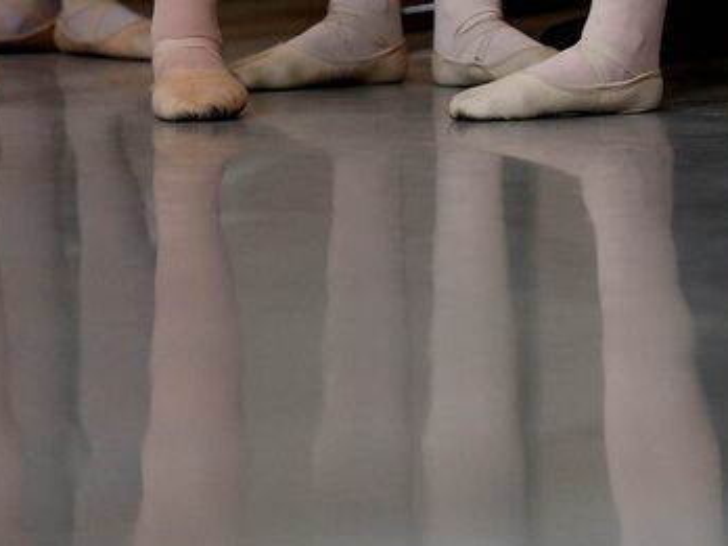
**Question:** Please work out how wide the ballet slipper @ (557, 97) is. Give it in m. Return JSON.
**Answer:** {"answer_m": 0.07}

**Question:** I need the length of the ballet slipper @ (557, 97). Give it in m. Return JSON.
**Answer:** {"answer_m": 0.21}

